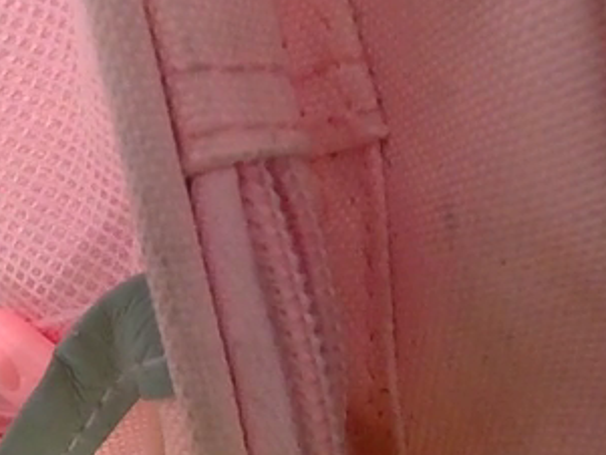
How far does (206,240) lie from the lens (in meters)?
0.06

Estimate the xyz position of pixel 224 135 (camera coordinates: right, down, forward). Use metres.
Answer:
(-0.006, -0.007, 0.063)

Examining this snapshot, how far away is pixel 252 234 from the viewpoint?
0.212 feet

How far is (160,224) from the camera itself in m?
0.06

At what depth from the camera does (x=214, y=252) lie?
62 millimetres

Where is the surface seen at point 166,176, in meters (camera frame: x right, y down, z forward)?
(-0.011, -0.004, 0.061)

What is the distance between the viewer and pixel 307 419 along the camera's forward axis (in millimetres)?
67

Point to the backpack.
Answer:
(488, 145)

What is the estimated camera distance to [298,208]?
0.224 feet

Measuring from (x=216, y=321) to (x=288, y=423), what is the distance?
11 millimetres

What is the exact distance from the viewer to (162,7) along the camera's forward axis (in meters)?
0.06

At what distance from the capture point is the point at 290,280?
0.215 feet
